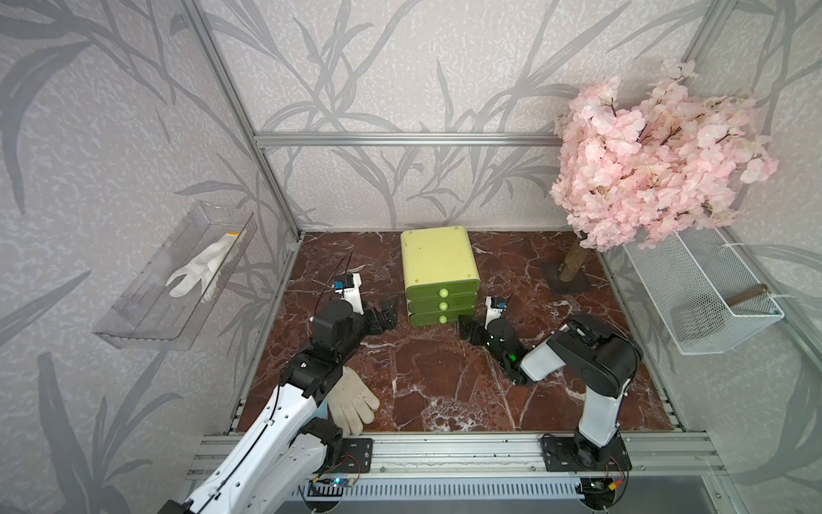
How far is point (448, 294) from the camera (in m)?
0.83
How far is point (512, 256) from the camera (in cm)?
115.7
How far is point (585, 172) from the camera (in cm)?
63.3
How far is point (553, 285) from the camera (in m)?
1.07
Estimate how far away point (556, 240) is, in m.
1.21
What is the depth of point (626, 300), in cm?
109.0
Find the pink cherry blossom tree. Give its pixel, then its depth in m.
(635, 168), 0.680 m
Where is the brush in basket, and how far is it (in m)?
(697, 320), 0.871 m
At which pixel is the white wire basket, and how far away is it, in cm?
(697, 283), 65.4 cm
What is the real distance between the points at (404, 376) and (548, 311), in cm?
49.3
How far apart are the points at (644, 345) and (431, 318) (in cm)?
67.1
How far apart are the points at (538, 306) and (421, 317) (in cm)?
38.5
